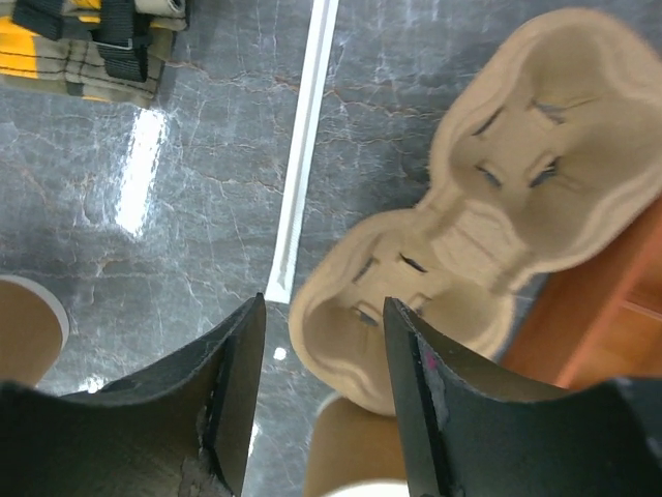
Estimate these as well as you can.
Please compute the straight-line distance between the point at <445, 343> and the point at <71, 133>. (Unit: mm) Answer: 219
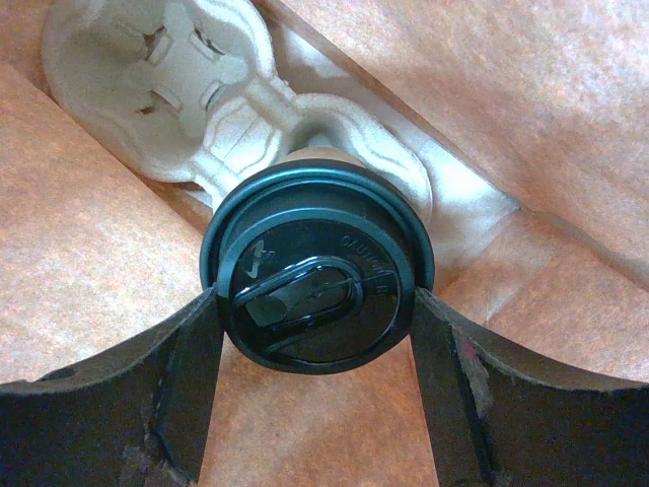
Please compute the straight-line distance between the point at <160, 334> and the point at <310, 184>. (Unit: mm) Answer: 65
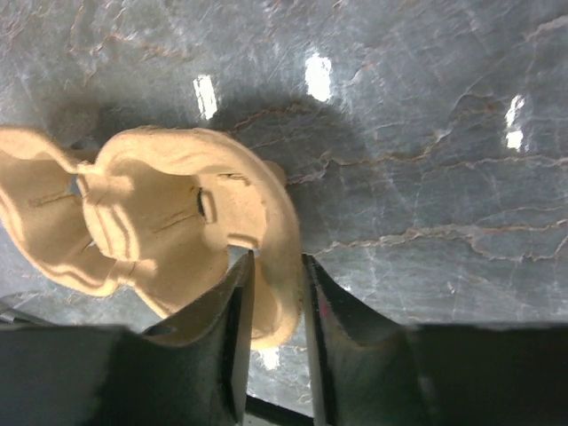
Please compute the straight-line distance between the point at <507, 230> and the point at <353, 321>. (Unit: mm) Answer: 87
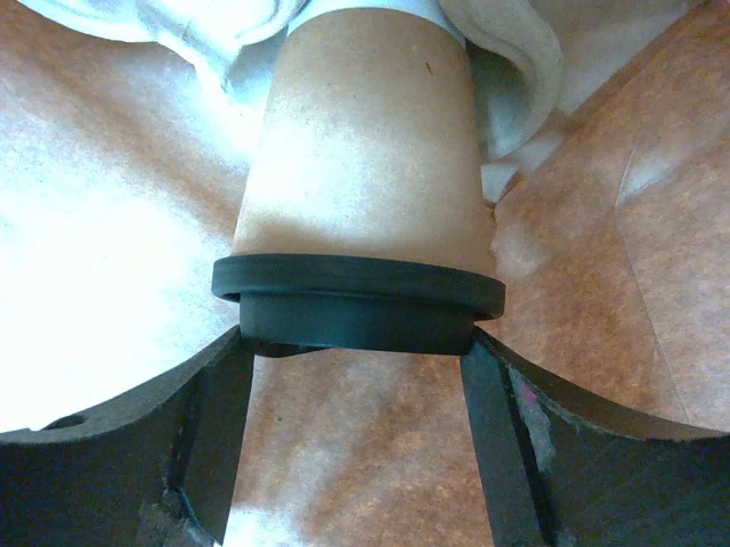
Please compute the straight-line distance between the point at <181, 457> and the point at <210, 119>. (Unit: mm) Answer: 165
